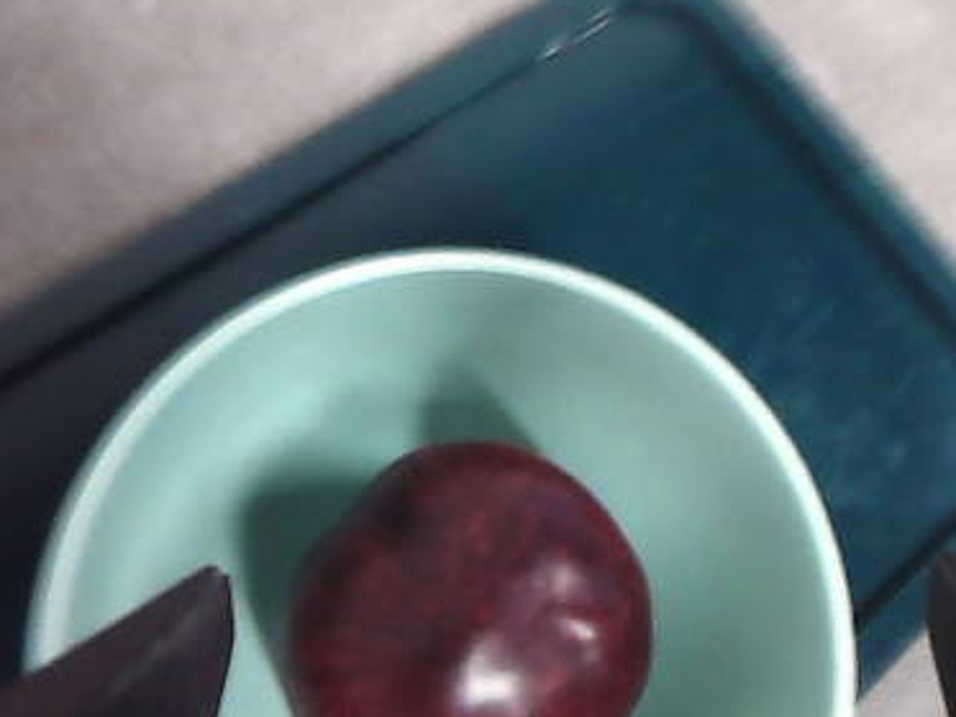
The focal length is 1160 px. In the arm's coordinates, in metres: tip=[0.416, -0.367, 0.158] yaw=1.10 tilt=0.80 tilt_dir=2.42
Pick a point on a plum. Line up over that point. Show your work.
Plum: at (470, 636)
Spot straight below the gripper: (502, 659)
Error right in the image ~ -0.005 m
Error up in the image ~ 0.003 m
Image right, in the arm's axes = (cos(yaw), sin(yaw)) = (cos(1.10), sin(1.10)) = (0.454, 0.891)
Image up, in the arm's axes = (-sin(yaw), cos(yaw)) = (-0.891, 0.454)
Move = error right * image right + error up * image up = -0.005 * (0.454, 0.891) + 0.003 * (-0.891, 0.454) = (-0.005, -0.003) m
New position = tip + move = (0.416, -0.367) + (-0.005, -0.003) = (0.411, -0.370) m
Distance to move = sqrt((-0.005)**2 + (-0.003)**2) = 0.006 m
Lined up already (within 0.02 m)? 0.006 < 0.02, so yes
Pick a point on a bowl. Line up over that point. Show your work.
Bowl: at (731, 464)
Spot straight below the gripper: (502, 659)
Error right in the image ~ 0.042 m
Error up in the image ~ 0.035 m
Image right, in the arm's axes = (cos(yaw), sin(yaw)) = (cos(1.10), sin(1.10)) = (0.454, 0.891)
Image up, in the arm's axes = (-sin(yaw), cos(yaw)) = (-0.891, 0.454)
Move = error right * image right + error up * image up = 0.042 * (0.454, 0.891) + 0.035 * (-0.891, 0.454) = (-0.012, 0.053) m
New position = tip + move = (0.416, -0.367) + (-0.012, 0.053) = (0.404, -0.314) m
Distance to move = sqrt((-0.012)**2 + 0.053**2) = 0.054 m
Lined up already (within 0.02 m)? 0.054 >= 0.02, so no
